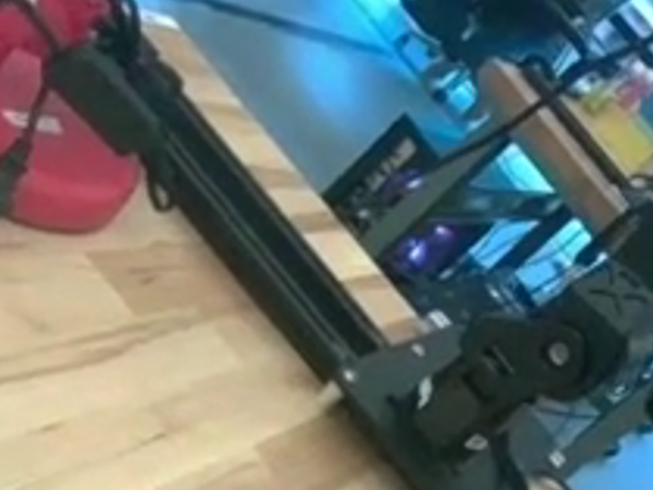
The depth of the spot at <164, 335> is 0.57 m.
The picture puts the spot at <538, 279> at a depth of 3.13 m.
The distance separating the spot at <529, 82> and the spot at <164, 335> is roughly 1.57 m.
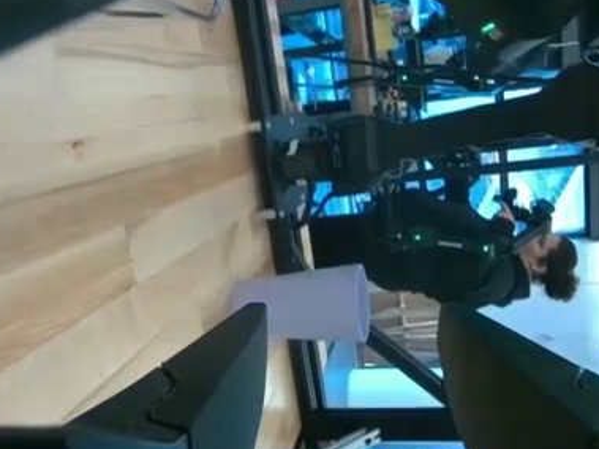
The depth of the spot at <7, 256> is 0.26 m.
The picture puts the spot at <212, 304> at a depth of 0.48 m.
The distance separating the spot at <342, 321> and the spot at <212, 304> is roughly 0.12 m.
